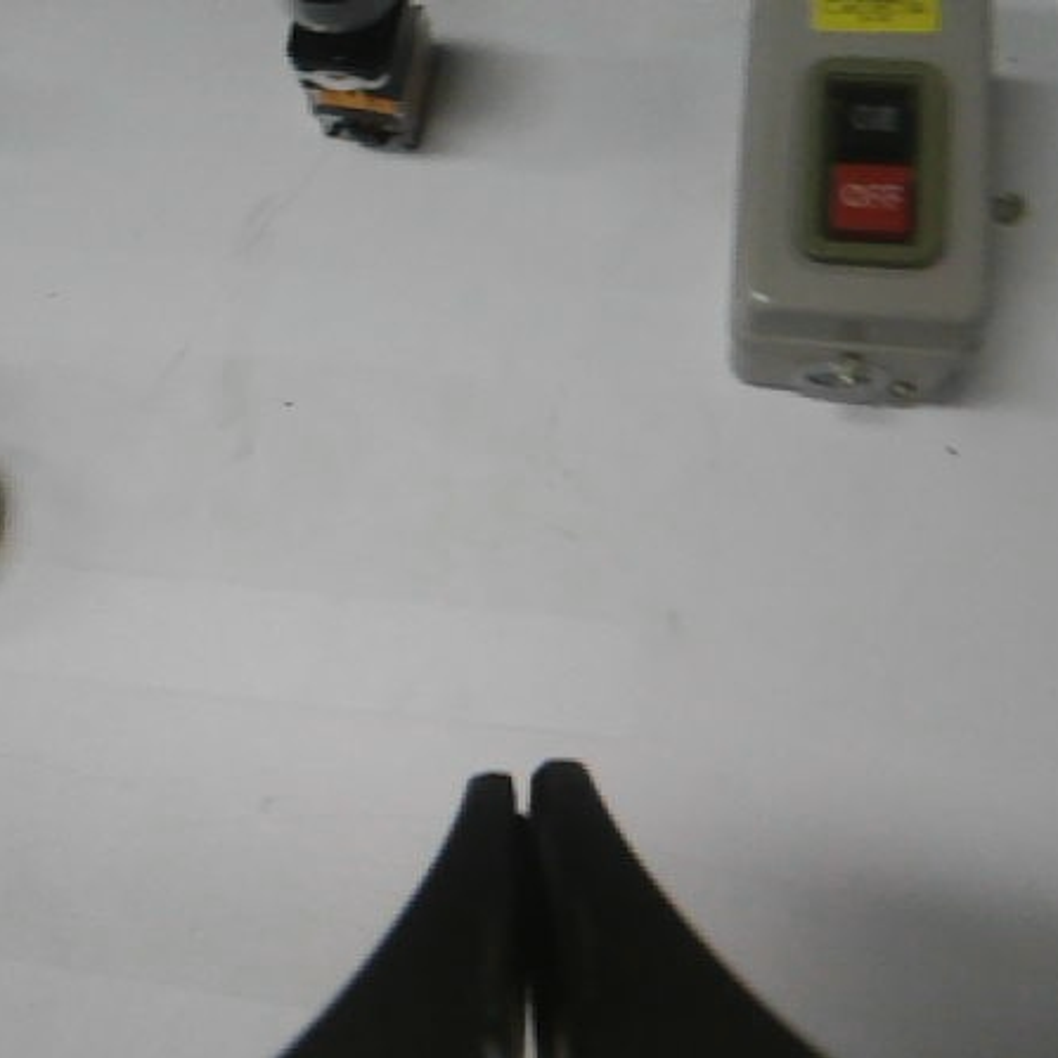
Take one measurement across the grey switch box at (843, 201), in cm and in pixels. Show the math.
True size ≈ 5.9 cm
Edge pixels: (739, 201), (988, 201)
Size in the image = 988 - 739 = 249 px
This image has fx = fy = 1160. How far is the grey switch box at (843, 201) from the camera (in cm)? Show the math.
Distance from the camera = focal length × true size / size in the image = 1160 × 5.9 / 249 = 27.5 cm
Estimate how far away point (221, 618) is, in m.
0.319
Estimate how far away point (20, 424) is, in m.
0.337
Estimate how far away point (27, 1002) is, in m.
0.297
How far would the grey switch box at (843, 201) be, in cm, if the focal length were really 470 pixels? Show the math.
Distance from the camera = focal length × true size / size in the image = 470 × 5.9 / 249 = 11.1 cm
